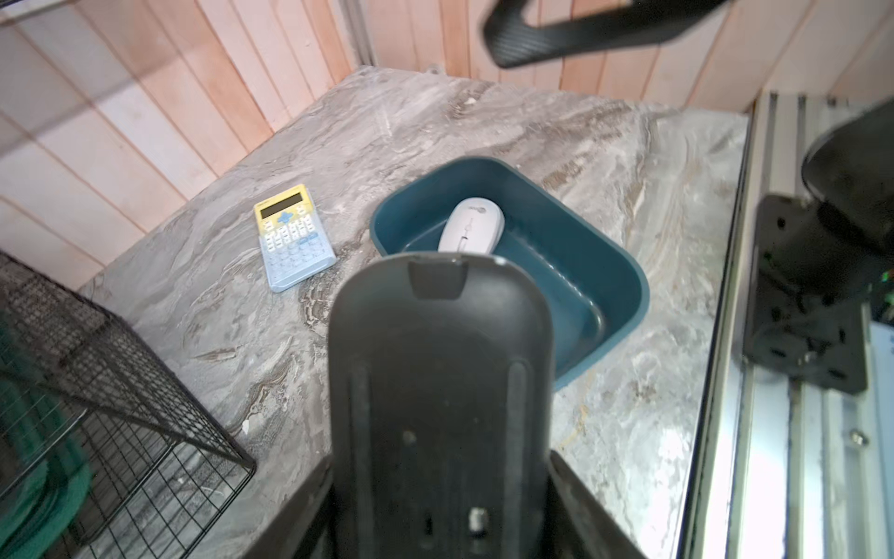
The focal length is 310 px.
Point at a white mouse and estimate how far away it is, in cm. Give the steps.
Location: (471, 224)
Opposite edges: (445, 223), (503, 227)
Size in the image = √((503 − 445)² + (227 − 223)²) = 58 px
Real size ≈ 6.4 cm
Depth = focal length × real size / size in the image = 310 × 6.4 / 58 = 34.2 cm
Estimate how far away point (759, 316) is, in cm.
26.7
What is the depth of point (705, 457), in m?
0.231
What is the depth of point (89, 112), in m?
0.403
